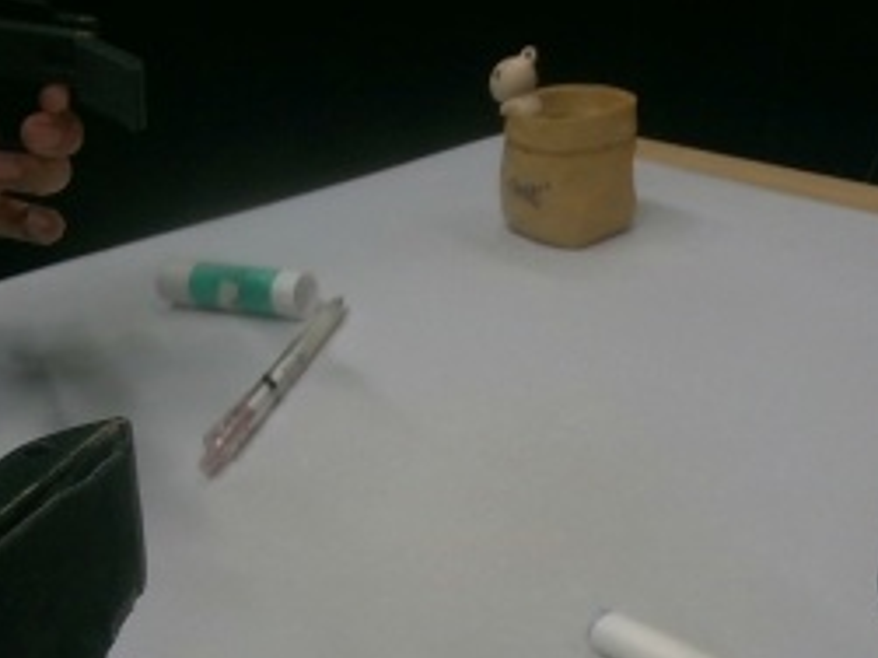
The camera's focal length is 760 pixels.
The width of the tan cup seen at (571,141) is 75 mm.
